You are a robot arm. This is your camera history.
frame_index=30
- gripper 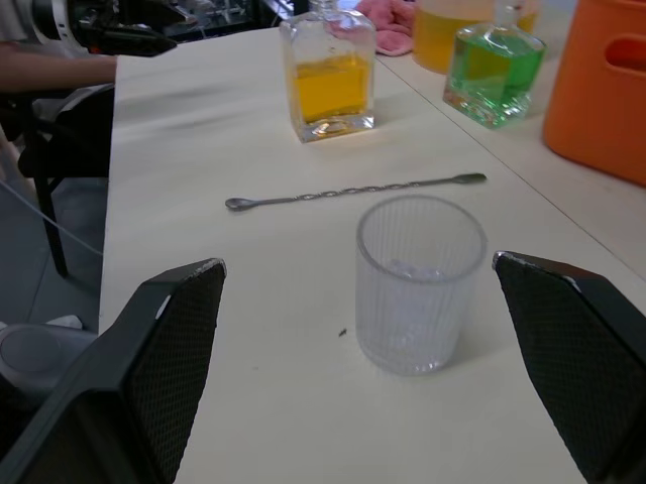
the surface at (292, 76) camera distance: 0.41 m.
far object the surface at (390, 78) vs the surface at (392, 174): The surface at (390, 78).
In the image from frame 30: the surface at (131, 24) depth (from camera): 0.45 m.
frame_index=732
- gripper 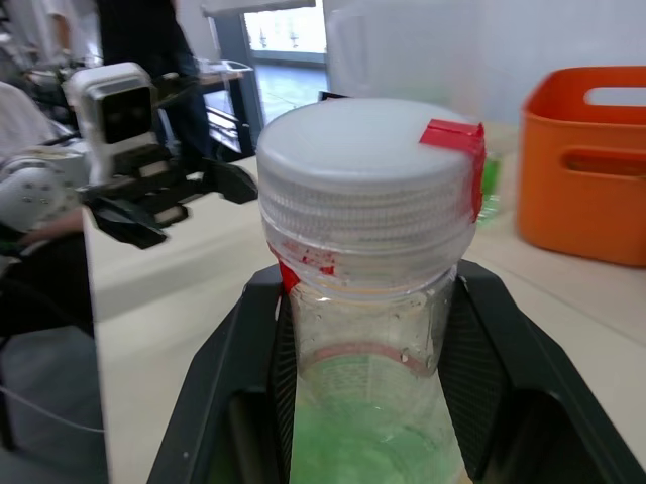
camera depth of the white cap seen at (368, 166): 0.06 m.
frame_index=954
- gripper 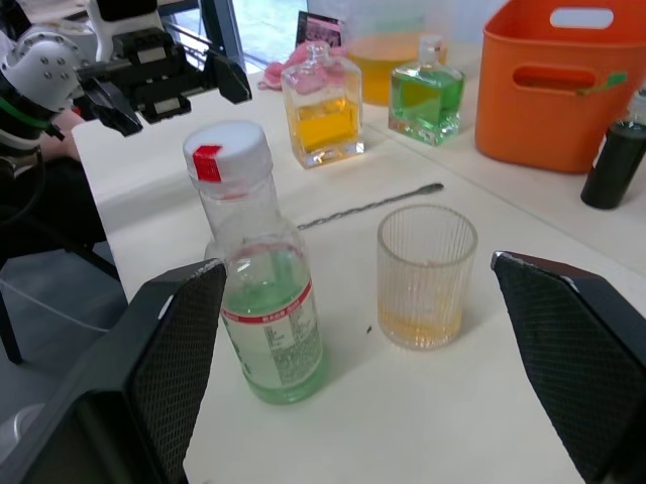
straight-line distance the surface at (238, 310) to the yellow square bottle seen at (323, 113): 0.34 m.
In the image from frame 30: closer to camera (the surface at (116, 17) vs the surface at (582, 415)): The surface at (582, 415).
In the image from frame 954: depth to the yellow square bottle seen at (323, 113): 0.49 m.
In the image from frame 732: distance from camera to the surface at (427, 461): 0.10 m.
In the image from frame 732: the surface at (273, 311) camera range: 0.07 m.
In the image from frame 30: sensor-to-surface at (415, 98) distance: 0.52 m.
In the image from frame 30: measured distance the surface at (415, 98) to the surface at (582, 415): 0.50 m.
